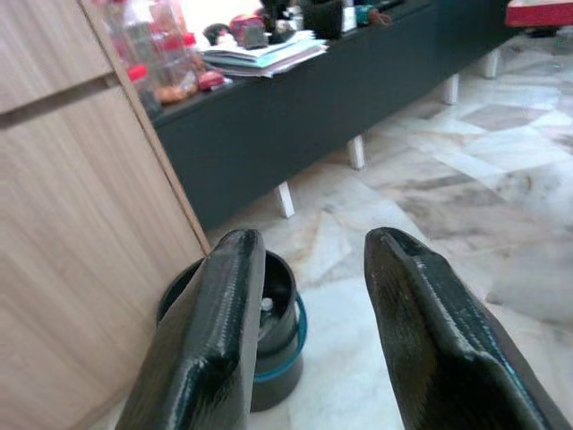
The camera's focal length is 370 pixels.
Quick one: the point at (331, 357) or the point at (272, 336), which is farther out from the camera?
The point at (331, 357).
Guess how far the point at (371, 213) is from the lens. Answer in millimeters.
1224 mm.
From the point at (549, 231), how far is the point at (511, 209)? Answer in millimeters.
126 mm.
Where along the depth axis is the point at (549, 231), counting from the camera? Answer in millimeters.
1012 mm.
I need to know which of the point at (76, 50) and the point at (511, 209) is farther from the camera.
The point at (511, 209).
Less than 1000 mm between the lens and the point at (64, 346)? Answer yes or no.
Yes.
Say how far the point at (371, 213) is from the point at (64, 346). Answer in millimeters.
927 mm.
